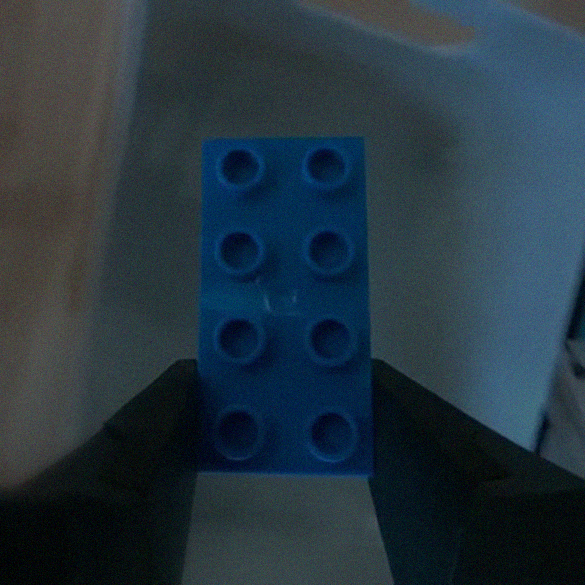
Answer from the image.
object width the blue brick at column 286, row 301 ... 1.2 in
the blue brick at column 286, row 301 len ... 2.4 in
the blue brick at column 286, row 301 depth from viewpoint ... 3.7 in
